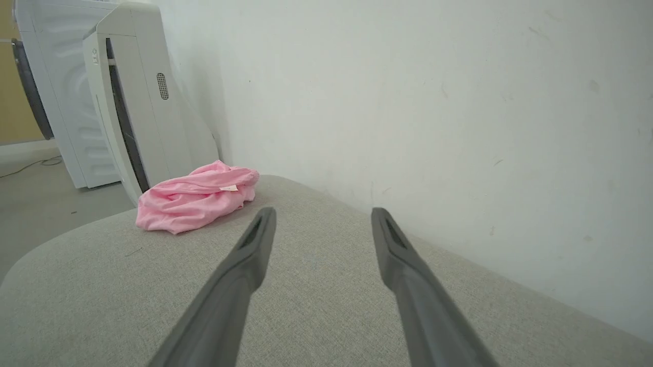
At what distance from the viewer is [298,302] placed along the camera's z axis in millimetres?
265

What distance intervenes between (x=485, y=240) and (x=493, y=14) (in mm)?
377

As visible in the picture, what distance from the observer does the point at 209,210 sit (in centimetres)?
39.5

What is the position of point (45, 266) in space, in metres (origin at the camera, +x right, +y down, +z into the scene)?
(-0.402, 0.092, 0.338)

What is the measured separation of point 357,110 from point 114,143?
88.6cm

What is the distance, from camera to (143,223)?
1.270 feet

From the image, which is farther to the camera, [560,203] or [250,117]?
[250,117]

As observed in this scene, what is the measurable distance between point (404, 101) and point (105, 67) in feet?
2.843

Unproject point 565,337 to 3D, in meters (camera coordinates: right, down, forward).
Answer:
(0.235, 0.134, 0.237)

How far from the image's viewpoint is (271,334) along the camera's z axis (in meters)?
0.231

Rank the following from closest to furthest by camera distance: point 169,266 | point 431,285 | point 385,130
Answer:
point 431,285 < point 169,266 < point 385,130

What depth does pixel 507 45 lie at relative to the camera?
0.371 meters

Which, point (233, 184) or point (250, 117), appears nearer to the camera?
point (233, 184)

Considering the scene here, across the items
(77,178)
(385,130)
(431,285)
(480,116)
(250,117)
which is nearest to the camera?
(431,285)

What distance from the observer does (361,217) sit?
0.466 m

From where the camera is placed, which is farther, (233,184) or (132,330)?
(233,184)

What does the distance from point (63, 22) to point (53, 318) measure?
158.9 centimetres

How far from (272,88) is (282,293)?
0.700 m

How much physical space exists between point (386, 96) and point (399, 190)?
0.207 metres

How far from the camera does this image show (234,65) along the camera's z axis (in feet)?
2.964

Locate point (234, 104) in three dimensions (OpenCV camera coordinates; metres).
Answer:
(-0.366, -0.386, 0.986)

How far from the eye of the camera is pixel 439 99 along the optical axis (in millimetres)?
463

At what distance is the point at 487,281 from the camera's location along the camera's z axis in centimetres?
31.5
